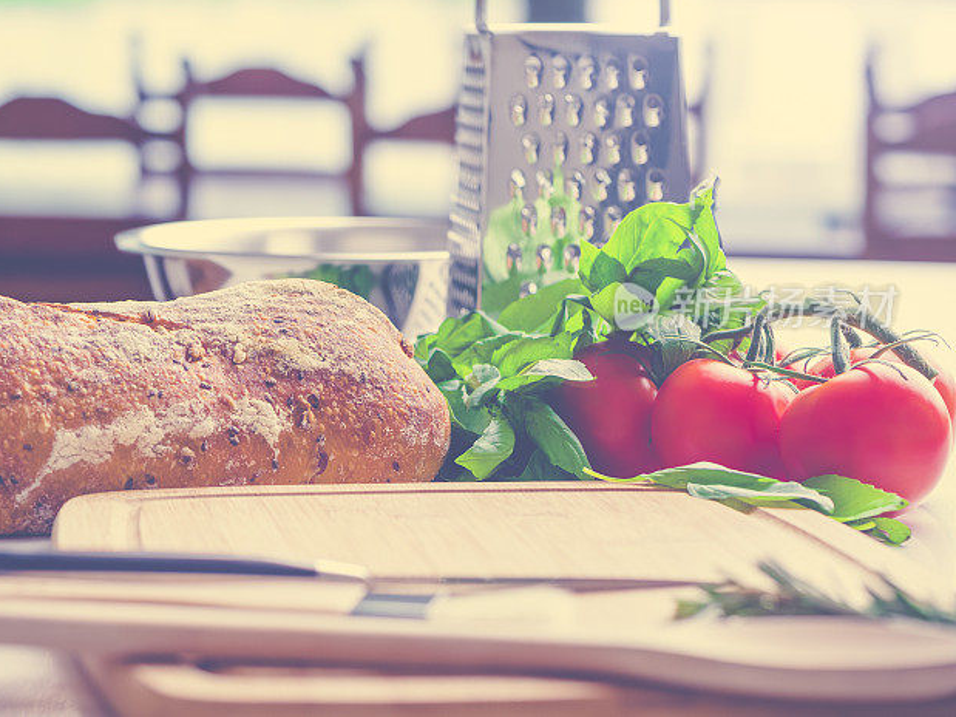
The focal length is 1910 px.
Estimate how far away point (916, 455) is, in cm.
75.8
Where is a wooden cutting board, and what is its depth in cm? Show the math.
Location: (481, 532)
Endpoints: (61, 513), (901, 557)
Apparent span = √((901 - 61)² + (557 - 513)²) = 841 px
True span ≈ 30.7 cm
Depth = focal length × true span / apparent span = 1910 × 30.7 / 841 = 69.7 cm
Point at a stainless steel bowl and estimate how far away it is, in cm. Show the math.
Location: (305, 252)
Endpoints: (116, 243), (447, 271)
Apparent span = √((447 - 116)² + (271 - 243)²) = 332 px
True span ≈ 16.2 cm
Depth = focal length × true span / apparent span = 1910 × 16.2 / 332 = 93.2 cm
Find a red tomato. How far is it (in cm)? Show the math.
Location: (720, 417)
Endpoints: (654, 410), (779, 424)
Apparent span = √((779 - 654)² + (424 - 410)²) = 126 px
True span ≈ 5.1 cm
Depth = focal length × true span / apparent span = 1910 × 5.1 / 126 = 77.3 cm
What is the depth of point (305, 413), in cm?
76.7
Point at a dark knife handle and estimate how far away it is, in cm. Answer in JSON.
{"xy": [162, 566], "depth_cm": 62.4}
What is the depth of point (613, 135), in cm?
96.1
